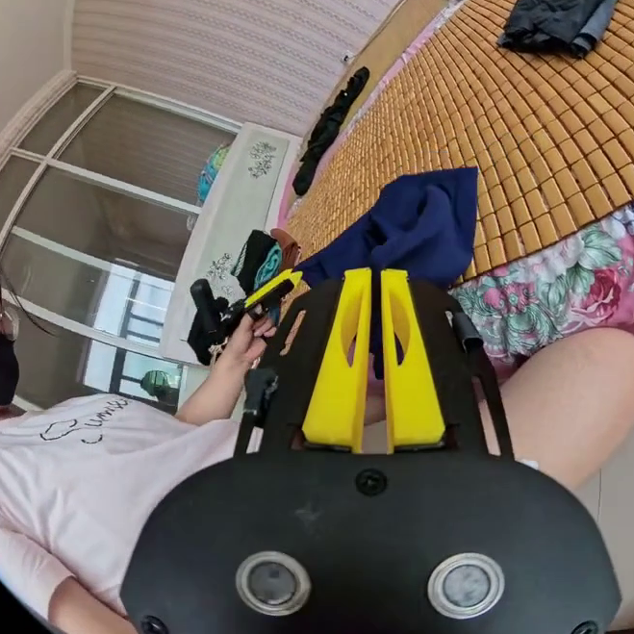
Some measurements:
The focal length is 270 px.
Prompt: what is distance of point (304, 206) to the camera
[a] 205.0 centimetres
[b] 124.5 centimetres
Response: b

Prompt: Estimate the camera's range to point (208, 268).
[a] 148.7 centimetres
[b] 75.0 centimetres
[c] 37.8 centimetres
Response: a

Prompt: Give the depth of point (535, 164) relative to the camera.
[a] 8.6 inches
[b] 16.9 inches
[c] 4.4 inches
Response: a

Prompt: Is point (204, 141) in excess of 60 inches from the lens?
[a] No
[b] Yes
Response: b

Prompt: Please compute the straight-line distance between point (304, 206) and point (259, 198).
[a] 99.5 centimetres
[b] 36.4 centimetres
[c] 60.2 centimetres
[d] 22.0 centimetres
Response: c

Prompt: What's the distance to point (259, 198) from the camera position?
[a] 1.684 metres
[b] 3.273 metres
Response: a

